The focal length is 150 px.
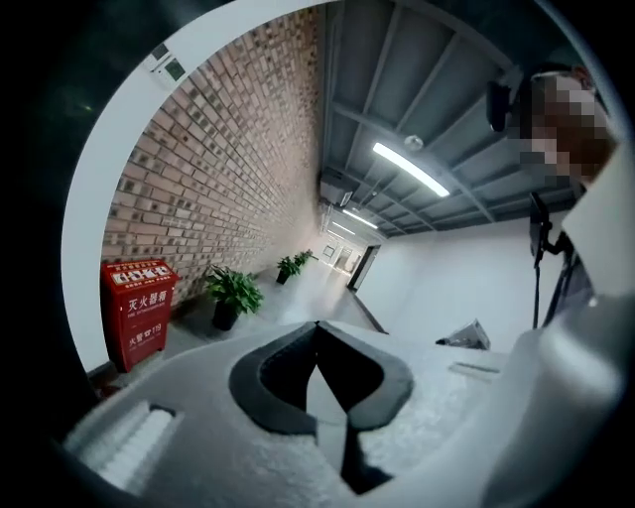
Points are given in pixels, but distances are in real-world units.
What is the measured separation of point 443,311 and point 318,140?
349.0cm

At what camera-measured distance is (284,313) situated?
215.5 cm

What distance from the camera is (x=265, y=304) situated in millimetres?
2115

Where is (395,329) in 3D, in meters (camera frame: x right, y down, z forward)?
(1.673, 1.673, 2.745)

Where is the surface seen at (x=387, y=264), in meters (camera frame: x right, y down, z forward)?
(2.288, 0.435, 4.541)

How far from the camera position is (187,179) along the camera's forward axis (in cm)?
62.1

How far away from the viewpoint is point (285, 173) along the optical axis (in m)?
1.75

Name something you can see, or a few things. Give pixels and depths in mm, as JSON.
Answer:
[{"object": "brick wall", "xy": [229, 170], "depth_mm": 899}]

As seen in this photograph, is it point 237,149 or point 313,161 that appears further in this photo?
point 313,161

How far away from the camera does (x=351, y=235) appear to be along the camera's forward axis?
16.366 ft

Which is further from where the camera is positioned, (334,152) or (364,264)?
(364,264)

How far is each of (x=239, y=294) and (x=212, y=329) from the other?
51.5cm

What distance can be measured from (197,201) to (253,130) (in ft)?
2.10

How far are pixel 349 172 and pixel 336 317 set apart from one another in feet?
10.20

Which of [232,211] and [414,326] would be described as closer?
[232,211]

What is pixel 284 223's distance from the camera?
285.8 centimetres

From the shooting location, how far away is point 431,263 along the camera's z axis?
2.79m

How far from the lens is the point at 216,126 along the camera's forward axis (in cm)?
59.4
